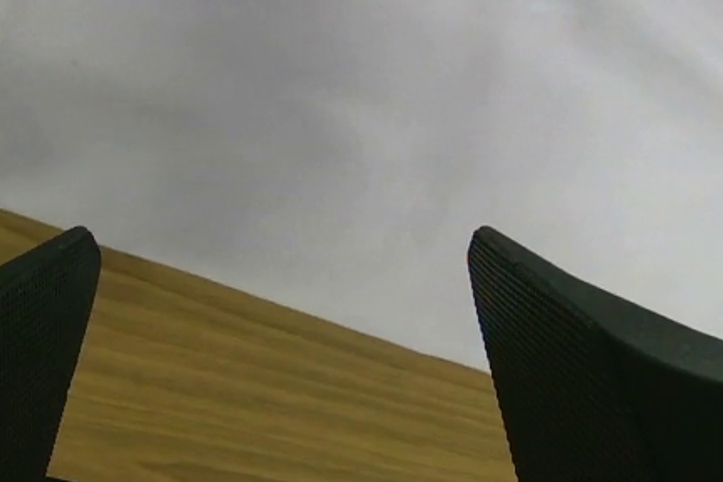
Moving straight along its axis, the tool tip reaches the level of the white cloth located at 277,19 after 0.055m.
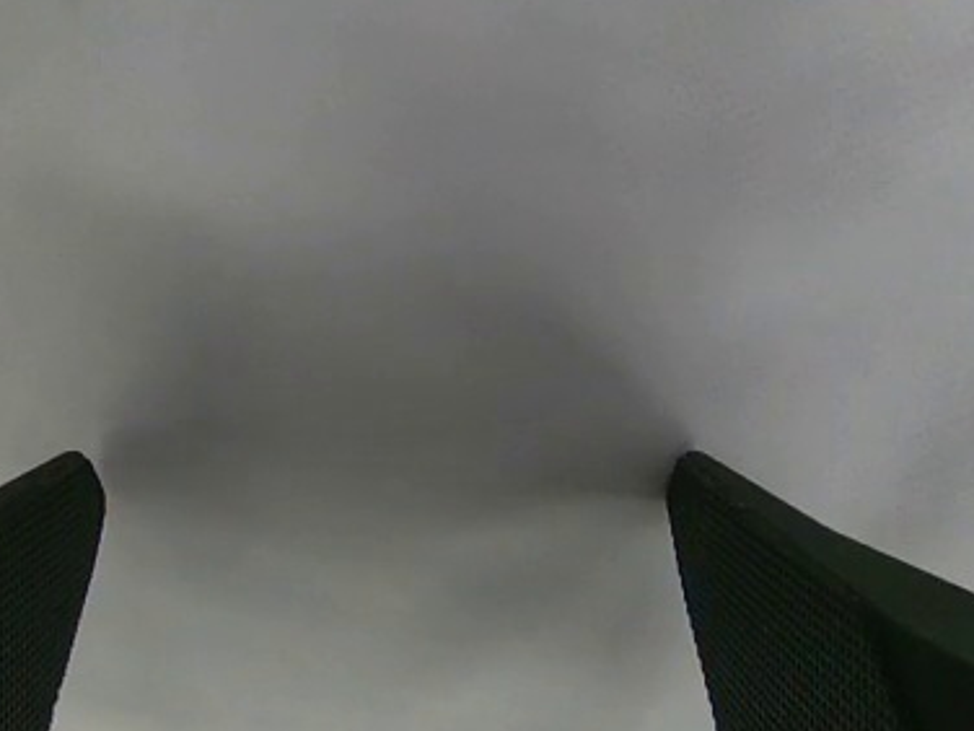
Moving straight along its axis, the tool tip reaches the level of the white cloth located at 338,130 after 0.029m.
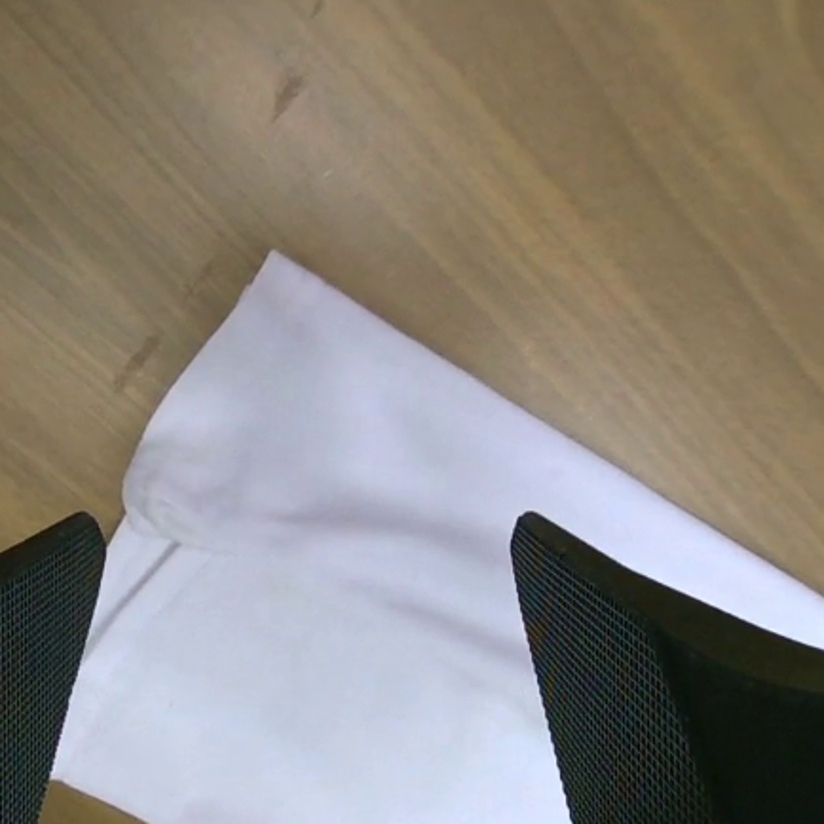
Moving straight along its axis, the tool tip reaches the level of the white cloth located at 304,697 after 0.020m.
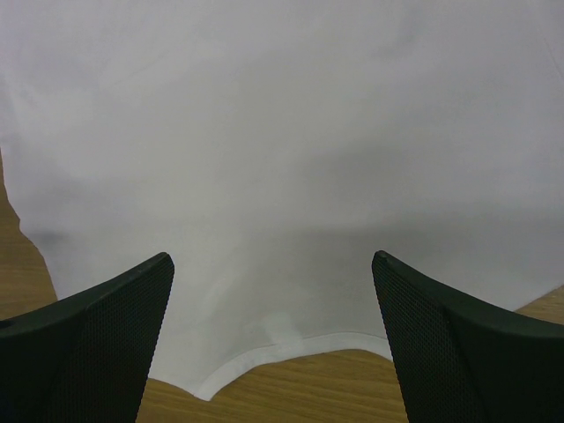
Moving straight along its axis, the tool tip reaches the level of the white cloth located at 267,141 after 0.101m.
